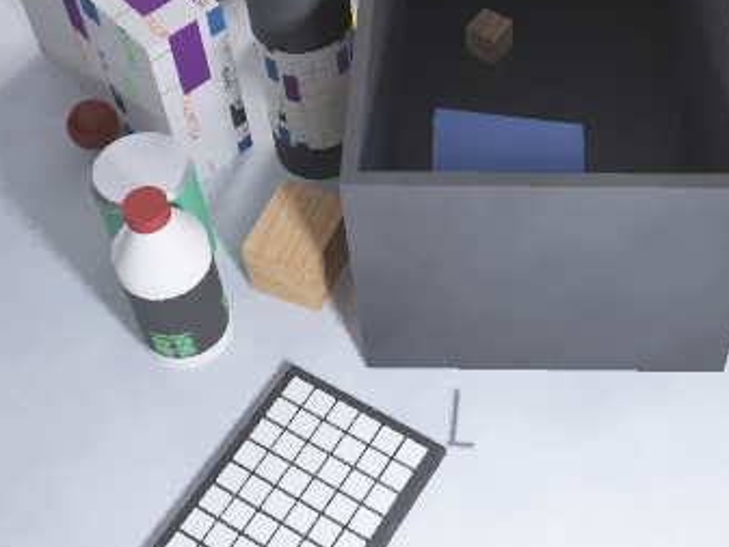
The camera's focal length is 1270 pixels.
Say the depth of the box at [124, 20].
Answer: about 0.928 m
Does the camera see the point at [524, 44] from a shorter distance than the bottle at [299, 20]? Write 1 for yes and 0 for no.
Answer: 0
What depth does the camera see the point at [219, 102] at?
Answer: about 1.001 m
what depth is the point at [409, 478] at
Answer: about 0.875 m
